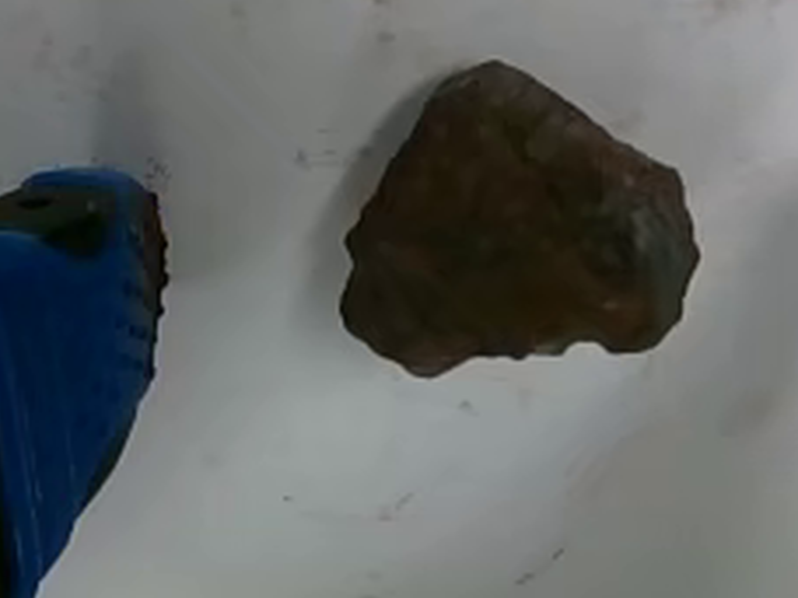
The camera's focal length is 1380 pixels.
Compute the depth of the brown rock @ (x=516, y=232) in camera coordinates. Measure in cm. Depth: 10.7 centimeters.
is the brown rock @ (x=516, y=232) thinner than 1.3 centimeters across nope
